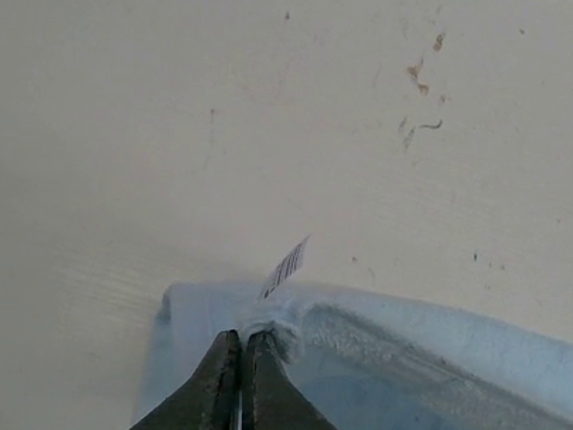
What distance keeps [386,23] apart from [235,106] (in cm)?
12.8

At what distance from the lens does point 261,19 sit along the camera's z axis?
372 millimetres

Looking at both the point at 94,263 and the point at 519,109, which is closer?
the point at 94,263

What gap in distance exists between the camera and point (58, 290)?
0.288 meters

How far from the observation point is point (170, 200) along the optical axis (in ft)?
1.040

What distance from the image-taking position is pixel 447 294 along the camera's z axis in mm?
327

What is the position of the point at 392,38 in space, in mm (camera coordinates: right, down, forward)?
(73, -120, 386)

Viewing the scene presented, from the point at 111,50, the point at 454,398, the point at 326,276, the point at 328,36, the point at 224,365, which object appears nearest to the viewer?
the point at 224,365

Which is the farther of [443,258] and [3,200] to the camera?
[443,258]

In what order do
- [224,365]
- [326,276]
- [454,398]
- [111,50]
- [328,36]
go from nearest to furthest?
1. [224,365]
2. [454,398]
3. [326,276]
4. [111,50]
5. [328,36]

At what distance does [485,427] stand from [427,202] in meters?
0.135

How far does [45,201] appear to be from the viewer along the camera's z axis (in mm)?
304

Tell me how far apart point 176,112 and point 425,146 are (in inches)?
6.26

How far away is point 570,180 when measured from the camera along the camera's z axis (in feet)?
1.220

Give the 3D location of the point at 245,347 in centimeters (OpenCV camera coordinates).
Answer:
(-1.0, 3.2, 13.1)

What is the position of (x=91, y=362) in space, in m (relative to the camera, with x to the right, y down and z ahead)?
(-0.101, 0.076, 0.278)

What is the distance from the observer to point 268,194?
329 mm

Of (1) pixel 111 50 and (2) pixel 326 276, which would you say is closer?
(2) pixel 326 276

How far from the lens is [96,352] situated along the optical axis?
0.921 ft

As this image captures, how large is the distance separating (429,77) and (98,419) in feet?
0.970

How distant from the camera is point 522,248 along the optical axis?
34.7cm

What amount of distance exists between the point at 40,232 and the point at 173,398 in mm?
233

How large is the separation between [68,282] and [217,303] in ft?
0.263
